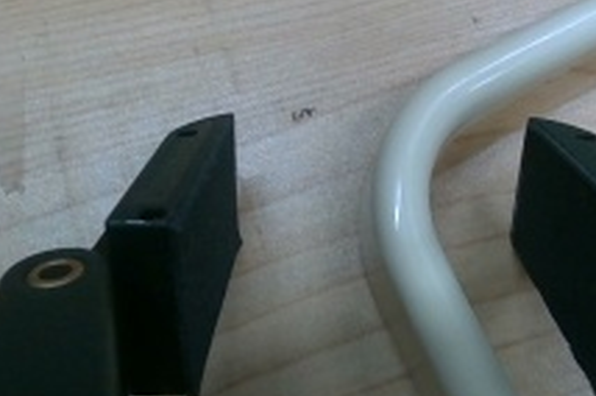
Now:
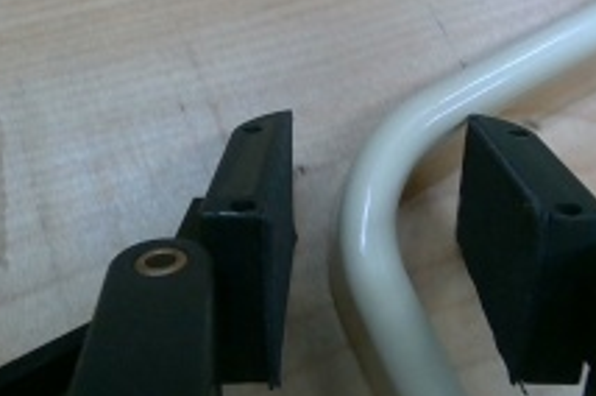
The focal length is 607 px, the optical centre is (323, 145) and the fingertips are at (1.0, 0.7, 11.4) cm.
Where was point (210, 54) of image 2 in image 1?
[226, 2]
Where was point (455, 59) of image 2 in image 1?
[467, 14]
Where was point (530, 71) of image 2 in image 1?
[557, 40]
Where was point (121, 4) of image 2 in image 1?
out of view
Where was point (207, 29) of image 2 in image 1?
out of view
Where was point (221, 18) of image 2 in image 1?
out of view
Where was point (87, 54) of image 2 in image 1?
out of view
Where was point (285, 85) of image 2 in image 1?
[297, 32]
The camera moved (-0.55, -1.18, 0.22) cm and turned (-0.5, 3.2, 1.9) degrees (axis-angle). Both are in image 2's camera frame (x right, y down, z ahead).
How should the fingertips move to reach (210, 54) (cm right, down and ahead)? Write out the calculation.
In image 1: (226, 2)
Lens distortion: small
Without the rotation = (226, 2) rotated by (0.5, -3.2, -1.9) degrees = (186, -1)
Parallax in y = -1 − 54 = -55 px
Pixels from centre = -1 − 145 = -146 px
Depth = (focal length × move down − pixels from centre × move ahead) / parallax = (607 × (-1.18) − (-146) × 0.22) / (-55) = (-716.26 − (-32.12)) / (-55) = -684.14 / (-55) = 12.4 cm
Right of the camera = (x − centre x) × depth / focal length = (210 − 323) × 12.4 / 607 = -2.3 cm
Down from the camera = (y − centre y) × depth / focal length = (54 − 145) × 12.4 / 607 = -1.9 cm
From the fingertips = (right, down, depth) − fingertips = (-2.3, -1.9, 12.4) − (1.0, 0.7, 11.4) = (-3.3, -2.6, 1.0) cm
If I closed now, would that point be between the fingertips? no
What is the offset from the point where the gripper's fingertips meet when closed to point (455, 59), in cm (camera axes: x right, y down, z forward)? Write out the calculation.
In image 1: (467, 14)
Lens distortion: small
Without the rotation = (467, 14) rotated by (0.5, -3.2, -1.9) degrees = (427, 6)
Parallax in y = 6 − 59 = -53 px
Pixels from centre = 6 − 145 = -139 px
Depth = (focal length × move down − pixels from centre × move ahead) / parallax = (607 × (-1.18) − (-139) × 0.22) / (-53) = (-716.26 − (-30.58)) / (-53) = -685.68 / (-53) = 12.9 cm
Right of the camera = (x − centre x) × depth / focal length = (455 − 323) × 12.9 / 607 = 2.8 cm
Down from the camera = (y − centre y) × depth / focal length = (59 − 145) × 12.9 / 607 = -1.8 cm
From the fingertips = (right, down, depth) − fingertips = (2.8, -1.8, 12.9) − (1.0, 0.7, 11.4) = (1.8, -2.5, 1.5) cm
If I closed now, would that point be between the fingertips? no
